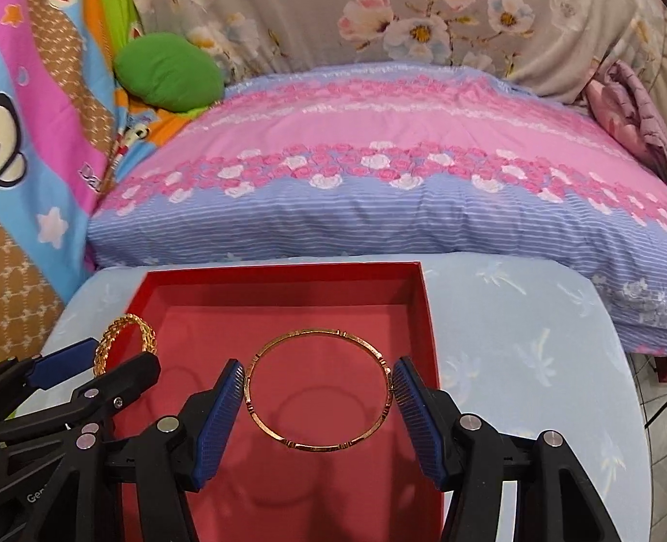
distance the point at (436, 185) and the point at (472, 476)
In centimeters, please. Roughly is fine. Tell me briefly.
Going straight from the point at (436, 185) to the point at (472, 476) covers 31 centimeters.
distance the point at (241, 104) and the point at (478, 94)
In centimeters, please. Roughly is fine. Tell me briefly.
Going straight from the point at (241, 104) to the point at (478, 94) covers 62 centimeters.
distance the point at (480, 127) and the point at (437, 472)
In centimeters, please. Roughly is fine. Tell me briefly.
Going straight from the point at (480, 127) to the point at (437, 472) covers 56 centimeters.
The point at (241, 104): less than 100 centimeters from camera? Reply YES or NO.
YES
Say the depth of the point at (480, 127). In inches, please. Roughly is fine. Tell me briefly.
The point at (480, 127) has a depth from the camera of 18 inches.
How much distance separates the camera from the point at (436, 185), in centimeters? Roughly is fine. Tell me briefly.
The distance from the camera to the point at (436, 185) is 31 centimeters.
